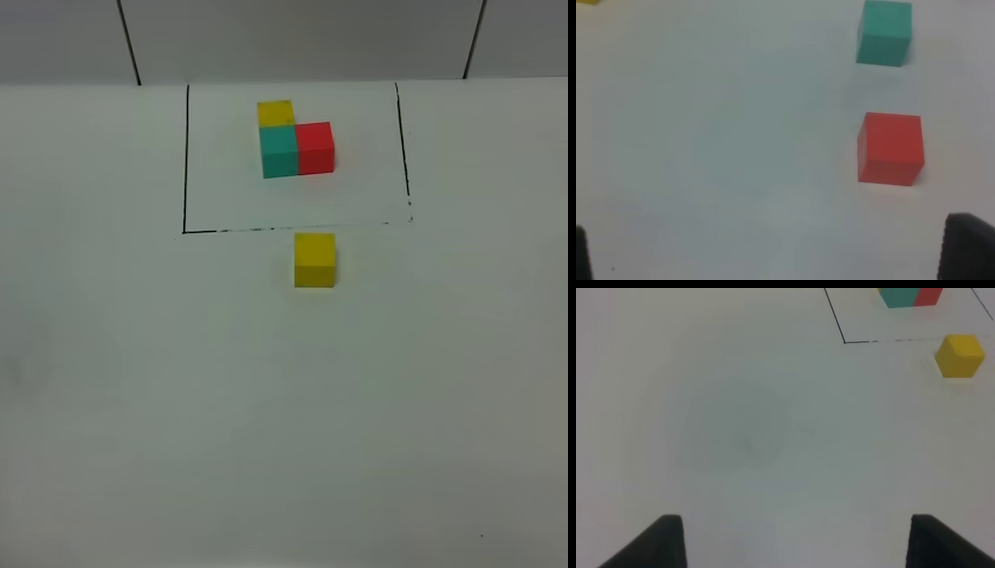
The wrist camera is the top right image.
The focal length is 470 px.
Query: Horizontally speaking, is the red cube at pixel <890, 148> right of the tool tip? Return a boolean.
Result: True
